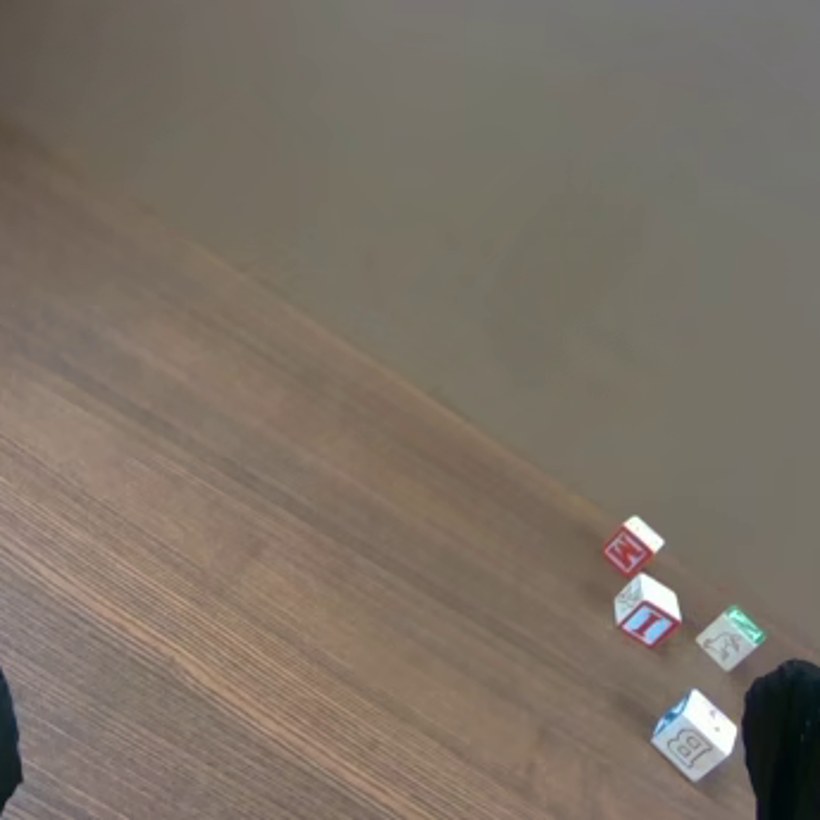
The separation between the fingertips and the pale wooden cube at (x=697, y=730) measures 0.368 meters.
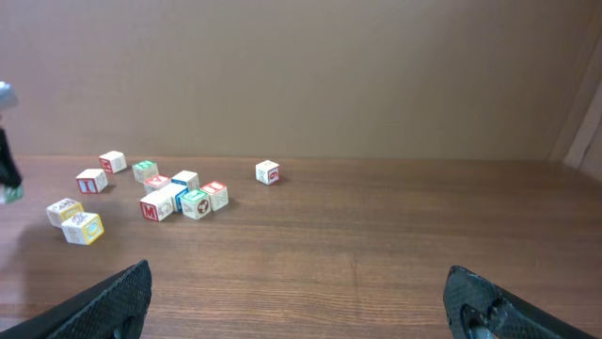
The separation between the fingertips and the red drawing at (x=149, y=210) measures 0.395 meters.
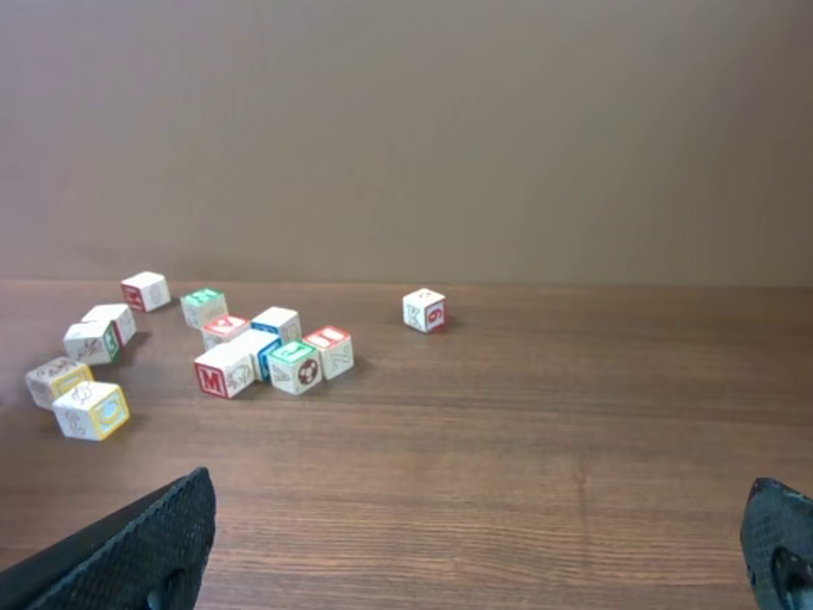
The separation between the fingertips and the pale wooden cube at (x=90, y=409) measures 0.388 meters.
